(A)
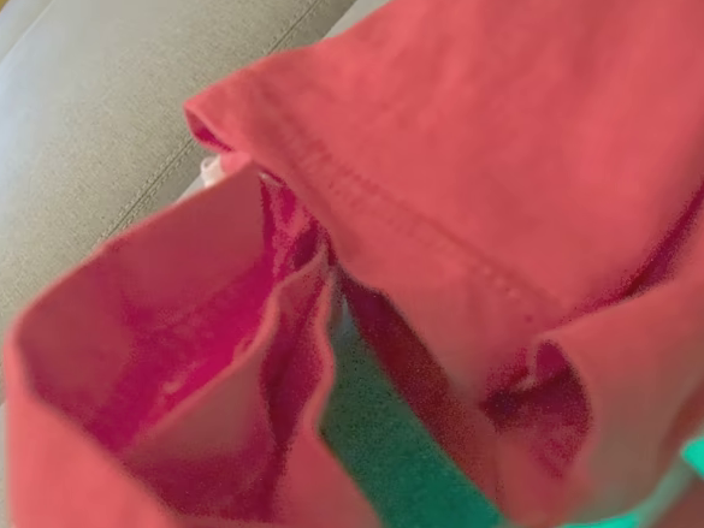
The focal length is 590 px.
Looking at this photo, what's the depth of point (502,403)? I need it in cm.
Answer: 8.3 cm, roughly.
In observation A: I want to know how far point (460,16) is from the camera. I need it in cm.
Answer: The depth is 12.3 cm.
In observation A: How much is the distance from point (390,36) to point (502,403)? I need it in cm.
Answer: About 8.2 cm apart.
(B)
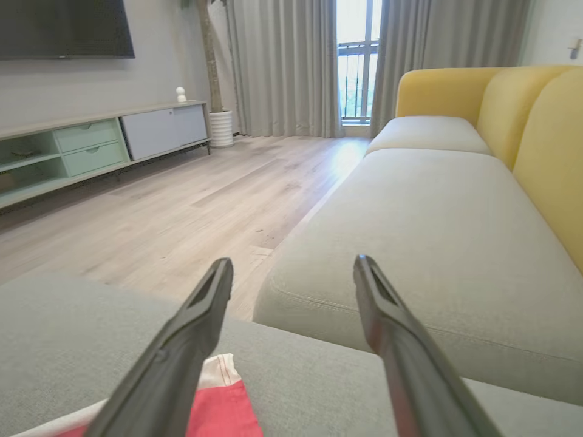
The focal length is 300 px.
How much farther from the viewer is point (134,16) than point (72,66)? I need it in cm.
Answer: Roughly 40.1 cm.
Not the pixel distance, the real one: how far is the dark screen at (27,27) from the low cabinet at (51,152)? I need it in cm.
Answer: Straight line: 75.3 cm.
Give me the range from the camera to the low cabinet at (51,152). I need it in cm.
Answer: Approximately 177.4 cm.
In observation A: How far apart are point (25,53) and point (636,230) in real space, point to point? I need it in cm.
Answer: The distance is about 113.3 cm.
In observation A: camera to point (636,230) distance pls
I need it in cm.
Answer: About 8.1 cm from the camera.
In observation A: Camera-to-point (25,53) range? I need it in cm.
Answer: About 98.1 cm.
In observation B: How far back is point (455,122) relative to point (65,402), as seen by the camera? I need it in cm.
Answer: 164.9 cm farther.
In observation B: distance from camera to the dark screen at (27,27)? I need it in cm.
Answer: Depth: 175.4 cm.
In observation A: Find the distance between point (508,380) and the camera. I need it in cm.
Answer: Looks like 8.1 cm.
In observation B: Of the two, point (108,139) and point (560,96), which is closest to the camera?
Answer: Point (560,96), by the look of it.
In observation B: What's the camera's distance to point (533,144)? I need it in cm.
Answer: It's about 102.7 cm away.
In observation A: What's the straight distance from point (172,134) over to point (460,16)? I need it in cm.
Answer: The distance is about 34.3 cm.
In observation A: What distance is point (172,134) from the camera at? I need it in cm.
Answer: Depth: 42.8 cm.
